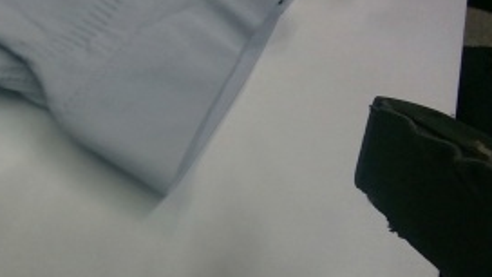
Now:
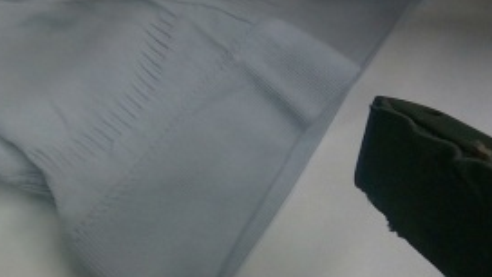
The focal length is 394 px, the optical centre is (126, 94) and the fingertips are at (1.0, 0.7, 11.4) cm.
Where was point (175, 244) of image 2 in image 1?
[152, 120]
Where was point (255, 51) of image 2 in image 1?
out of view
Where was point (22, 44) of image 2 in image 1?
out of view
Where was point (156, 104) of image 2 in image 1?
[124, 13]
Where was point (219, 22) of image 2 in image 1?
out of view
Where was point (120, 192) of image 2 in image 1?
[100, 77]
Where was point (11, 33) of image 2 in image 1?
out of view
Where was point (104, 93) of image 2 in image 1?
[75, 5]
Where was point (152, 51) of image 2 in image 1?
out of view
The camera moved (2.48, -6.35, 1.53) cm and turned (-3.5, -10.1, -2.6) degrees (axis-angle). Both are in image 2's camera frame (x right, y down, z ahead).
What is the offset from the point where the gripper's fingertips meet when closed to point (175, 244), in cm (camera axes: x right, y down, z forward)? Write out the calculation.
In image 1: (152, 120)
Lens distortion: small
With the camera's turn undone = (152, 120) rotated by (3.5, 10.1, 2.6) degrees = (222, 99)
Parallax in y = 99 − 244 = -145 px
Pixels from centre = 99 − 94 = 5 px
Depth = (focal length × move down − pixels from centre × move ahead) / parallax = (394 × (-6.35) − 5 × 1.53) / (-145) = (-2501.9 − 7.65) / (-145) = -2509.55 / (-145) = 17.3 cm
Right of the camera = (x − centre x) × depth / focal length = (175 − 126) × 17.3 / 394 = 2.2 cm
Down from the camera = (y − centre y) × depth / focal length = (244 − 94) × 17.3 / 394 = 6.6 cm
From the fingertips = (right, down, depth) − fingertips = (2.2, 6.6, 17.3) − (1.0, 0.7, 11.4) = (1.2, 5.9, 5.9) cm
Is that point where the fingertips would close? no
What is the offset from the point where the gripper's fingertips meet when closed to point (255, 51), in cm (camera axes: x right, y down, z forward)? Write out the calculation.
In image 1: out of view, so can't triangulate
Estimated depth ≈ 20.9 cm
Right of the camera = (x − centre x) × depth / focal length = (255 − 126) × 20.9 / 394 = 6.8 cm
Down from the camera = (y − centre y) × depth / focal length = (51 − 94) × 20.9 / 394 = -2.3 cm
From the fingertips = (right, down, depth) − fingertips = (6.8, -2.3, 20.9) − (1.0, 0.7, 11.4) = (5.8, -3.0, 9.5) cm
Is that point where the fingertips would close? no
